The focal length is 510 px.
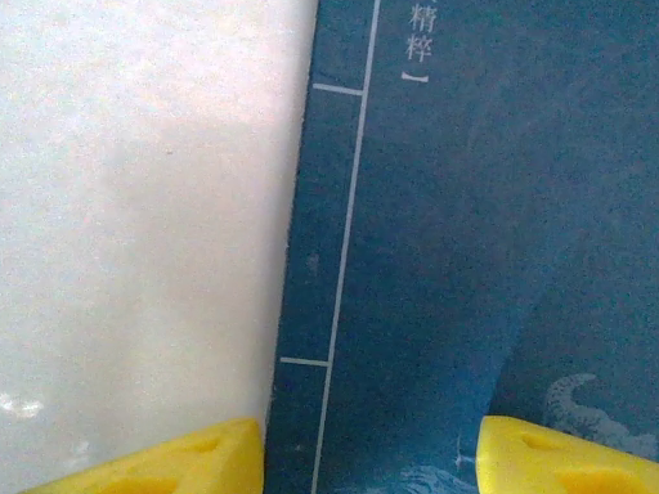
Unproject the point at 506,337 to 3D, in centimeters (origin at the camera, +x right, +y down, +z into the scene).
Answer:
(3.1, 1.6, 8.8)

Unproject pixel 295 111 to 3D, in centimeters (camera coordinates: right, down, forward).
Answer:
(-0.6, -2.5, 9.5)

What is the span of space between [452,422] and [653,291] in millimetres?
43

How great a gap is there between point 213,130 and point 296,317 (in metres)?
0.036

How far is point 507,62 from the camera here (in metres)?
0.084

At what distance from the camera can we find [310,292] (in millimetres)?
90

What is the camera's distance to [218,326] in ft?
0.316

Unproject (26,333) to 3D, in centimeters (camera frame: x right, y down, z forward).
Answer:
(-5.2, 1.5, 8.9)

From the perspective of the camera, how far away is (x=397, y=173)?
0.086 meters

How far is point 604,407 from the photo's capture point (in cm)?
8.9

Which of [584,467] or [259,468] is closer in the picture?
[584,467]

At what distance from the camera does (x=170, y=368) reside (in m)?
0.095

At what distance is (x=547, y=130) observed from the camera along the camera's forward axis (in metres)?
0.084

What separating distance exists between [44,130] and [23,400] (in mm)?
47

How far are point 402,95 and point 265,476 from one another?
0.072m

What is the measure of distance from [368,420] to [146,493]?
0.122 feet

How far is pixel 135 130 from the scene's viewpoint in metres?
0.089

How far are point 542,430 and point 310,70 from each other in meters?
0.072

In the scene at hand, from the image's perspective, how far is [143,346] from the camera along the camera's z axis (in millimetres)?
94
